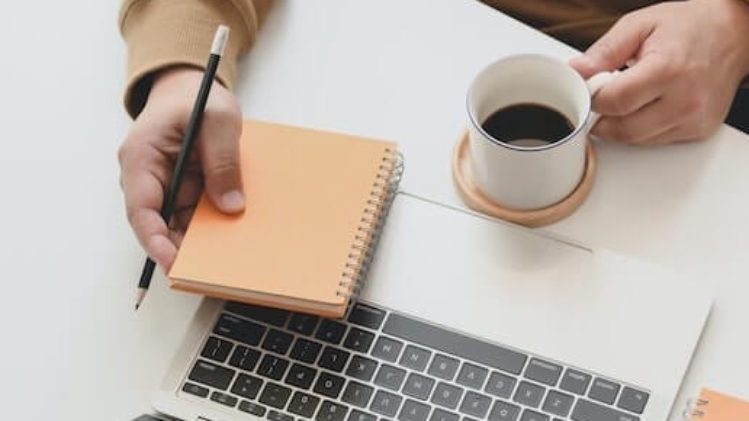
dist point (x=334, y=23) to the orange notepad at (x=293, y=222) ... 18.0 centimeters
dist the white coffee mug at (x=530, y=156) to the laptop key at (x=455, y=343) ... 12.4 centimeters
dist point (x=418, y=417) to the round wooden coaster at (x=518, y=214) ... 14.9 centimeters
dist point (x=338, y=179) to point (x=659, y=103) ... 20.9 centimeters
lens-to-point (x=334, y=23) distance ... 128.6 centimeters
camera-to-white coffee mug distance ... 114.5 centimeters
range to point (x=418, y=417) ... 113.6 centimeters
